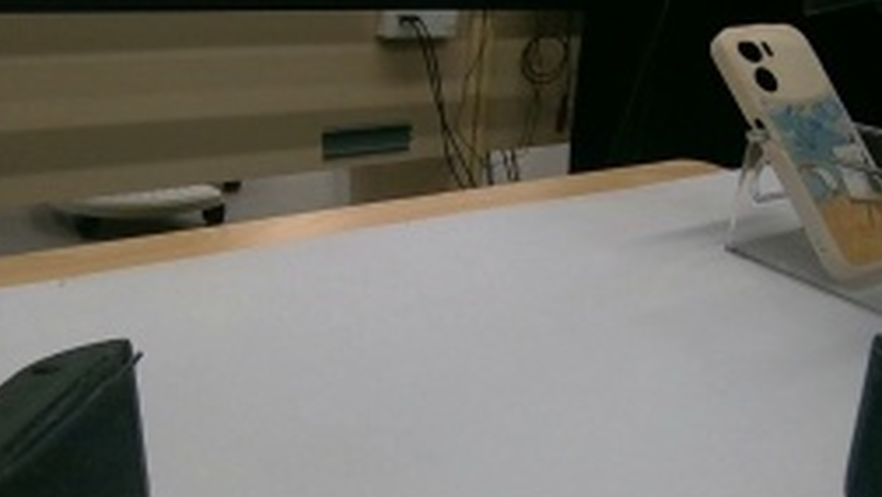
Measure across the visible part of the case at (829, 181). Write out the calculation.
Real size ≈ 16.4 cm
Edges: (749, 29), (877, 270)
Apparent size = √((877 − 749)² + (270 − 29)²) = 273 px
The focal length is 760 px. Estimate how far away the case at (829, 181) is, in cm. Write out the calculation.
Depth = focal length × real size / apparent size = 760 × 16.4 / 273 = 45.7 cm
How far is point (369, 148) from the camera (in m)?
1.653
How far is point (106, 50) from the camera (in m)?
1.299
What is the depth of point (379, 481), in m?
0.260
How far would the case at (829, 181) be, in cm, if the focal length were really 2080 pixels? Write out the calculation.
Depth = focal length × real size / apparent size = 2080 × 16.4 / 273 = 125.0 cm
